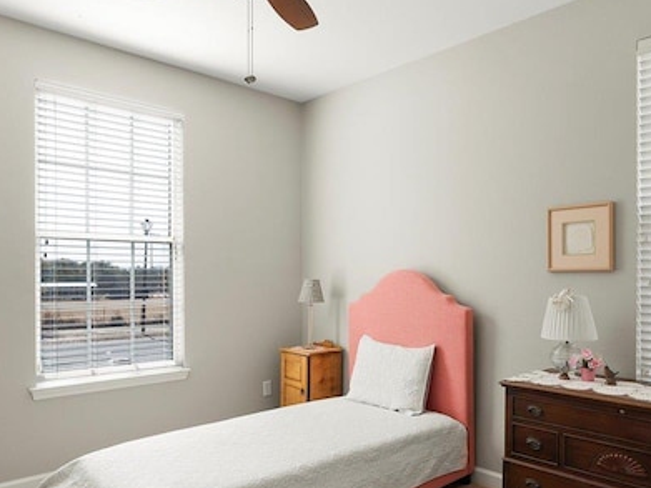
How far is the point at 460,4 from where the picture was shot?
294 cm

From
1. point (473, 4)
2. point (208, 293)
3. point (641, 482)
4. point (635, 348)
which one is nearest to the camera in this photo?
point (641, 482)

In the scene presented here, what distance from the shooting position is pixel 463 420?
3100mm

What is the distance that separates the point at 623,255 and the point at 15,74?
3.61 meters

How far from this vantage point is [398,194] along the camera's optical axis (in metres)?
3.82

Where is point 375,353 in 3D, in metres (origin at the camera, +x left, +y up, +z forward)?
(-0.35, -0.75, 3.50)

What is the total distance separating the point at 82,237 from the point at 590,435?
3.22m

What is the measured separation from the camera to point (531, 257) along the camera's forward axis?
2.97m

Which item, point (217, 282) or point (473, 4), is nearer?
point (473, 4)

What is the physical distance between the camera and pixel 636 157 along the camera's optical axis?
2543mm

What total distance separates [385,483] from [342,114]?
2.88m

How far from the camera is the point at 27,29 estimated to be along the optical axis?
3454mm

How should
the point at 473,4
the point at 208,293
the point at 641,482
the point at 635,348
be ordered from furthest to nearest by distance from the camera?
the point at 208,293
the point at 473,4
the point at 635,348
the point at 641,482

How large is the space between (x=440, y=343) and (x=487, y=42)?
1.93m

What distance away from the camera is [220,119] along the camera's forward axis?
4240mm

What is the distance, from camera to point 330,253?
14.4 ft

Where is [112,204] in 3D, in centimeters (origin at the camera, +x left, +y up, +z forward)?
(143, 26, 377)

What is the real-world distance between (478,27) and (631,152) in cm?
124

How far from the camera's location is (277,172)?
4.55 meters

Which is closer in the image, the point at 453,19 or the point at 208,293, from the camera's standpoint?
the point at 453,19

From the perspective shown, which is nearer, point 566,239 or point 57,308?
point 566,239

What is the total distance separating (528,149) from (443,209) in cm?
70

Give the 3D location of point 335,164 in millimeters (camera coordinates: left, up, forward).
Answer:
(-98, 651, 4391)
